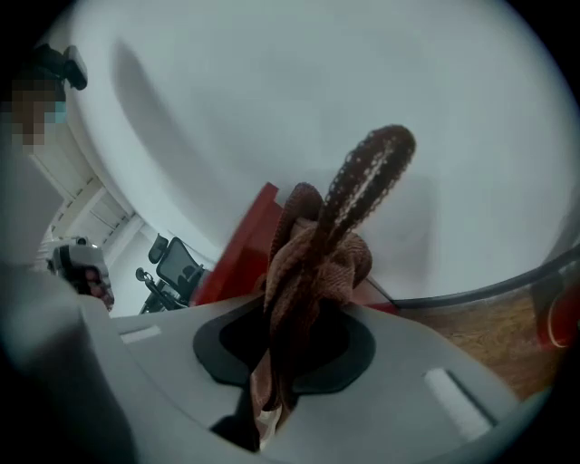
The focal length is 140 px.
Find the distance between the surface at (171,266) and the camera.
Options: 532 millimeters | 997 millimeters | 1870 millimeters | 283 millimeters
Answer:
997 millimeters
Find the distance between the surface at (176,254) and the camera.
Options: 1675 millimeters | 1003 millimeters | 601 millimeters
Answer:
1003 millimeters
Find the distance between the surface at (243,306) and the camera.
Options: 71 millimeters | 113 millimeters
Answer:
71 millimeters
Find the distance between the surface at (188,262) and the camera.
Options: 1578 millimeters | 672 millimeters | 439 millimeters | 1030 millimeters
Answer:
1030 millimeters
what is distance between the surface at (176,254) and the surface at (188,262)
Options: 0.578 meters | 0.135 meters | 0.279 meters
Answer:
0.135 meters
